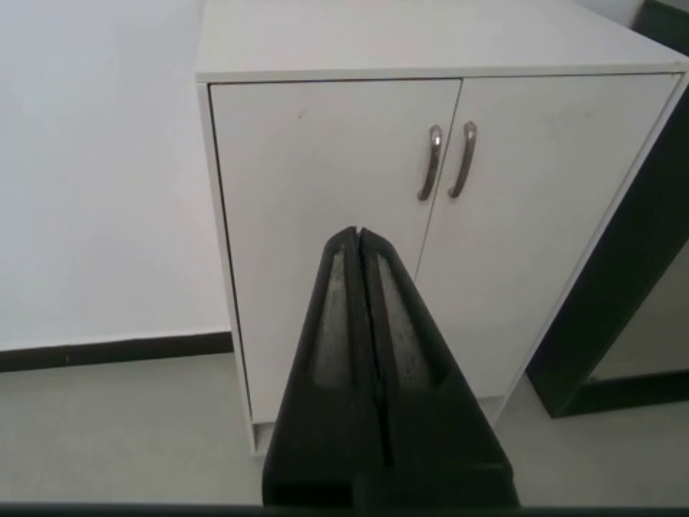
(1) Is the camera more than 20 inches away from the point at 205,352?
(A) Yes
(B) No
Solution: (A) Yes
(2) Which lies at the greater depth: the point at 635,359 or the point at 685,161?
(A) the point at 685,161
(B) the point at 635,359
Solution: (B) the point at 635,359
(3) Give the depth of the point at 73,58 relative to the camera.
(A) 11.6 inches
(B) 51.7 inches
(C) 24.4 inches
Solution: (C) 24.4 inches
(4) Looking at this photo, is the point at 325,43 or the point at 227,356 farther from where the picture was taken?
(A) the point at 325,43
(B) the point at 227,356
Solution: (B) the point at 227,356
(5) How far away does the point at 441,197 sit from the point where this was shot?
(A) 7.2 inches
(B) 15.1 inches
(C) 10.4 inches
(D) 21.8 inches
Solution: (D) 21.8 inches
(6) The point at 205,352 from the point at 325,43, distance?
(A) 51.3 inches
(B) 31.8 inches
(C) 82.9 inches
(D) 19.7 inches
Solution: (B) 31.8 inches
